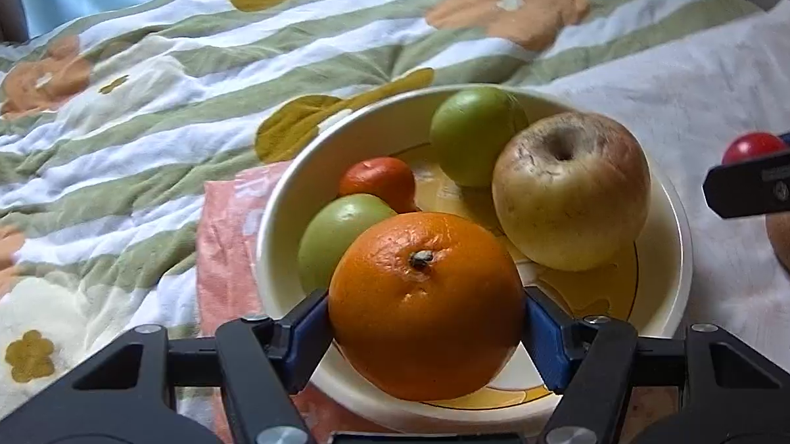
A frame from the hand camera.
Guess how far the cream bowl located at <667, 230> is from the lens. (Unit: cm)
21.2 centimetres
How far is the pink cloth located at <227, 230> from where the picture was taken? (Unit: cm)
26.1 centimetres
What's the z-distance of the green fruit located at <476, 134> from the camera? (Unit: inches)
9.6 inches
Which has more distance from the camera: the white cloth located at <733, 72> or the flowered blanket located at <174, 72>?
the flowered blanket
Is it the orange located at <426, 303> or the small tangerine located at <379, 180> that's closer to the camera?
the orange
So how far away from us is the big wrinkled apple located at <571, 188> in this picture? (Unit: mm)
191 millimetres
